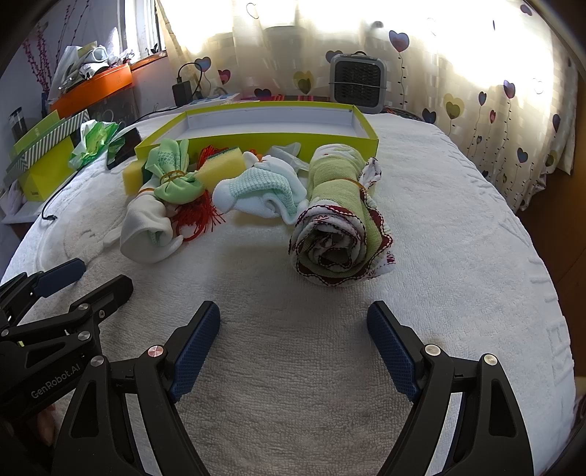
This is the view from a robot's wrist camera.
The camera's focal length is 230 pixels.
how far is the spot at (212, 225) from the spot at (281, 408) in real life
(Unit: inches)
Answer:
Roughly 5.2 inches
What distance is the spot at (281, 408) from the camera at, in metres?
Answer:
Roughly 0.084 metres
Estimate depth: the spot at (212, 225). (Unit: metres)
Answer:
Roughly 0.164 metres
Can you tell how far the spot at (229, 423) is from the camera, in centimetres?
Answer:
Roughly 7.8 centimetres
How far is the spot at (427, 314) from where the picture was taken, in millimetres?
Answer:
Roughly 111 millimetres
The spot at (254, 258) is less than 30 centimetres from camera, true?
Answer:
Yep
